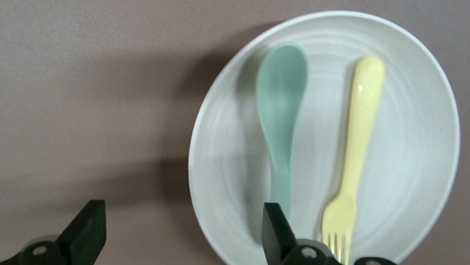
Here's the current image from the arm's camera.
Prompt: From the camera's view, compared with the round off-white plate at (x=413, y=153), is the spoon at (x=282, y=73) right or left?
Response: left

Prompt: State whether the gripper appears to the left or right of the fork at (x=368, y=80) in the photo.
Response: left

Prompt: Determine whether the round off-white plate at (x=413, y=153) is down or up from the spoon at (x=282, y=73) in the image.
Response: down

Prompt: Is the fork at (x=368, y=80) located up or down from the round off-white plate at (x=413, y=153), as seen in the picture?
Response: up

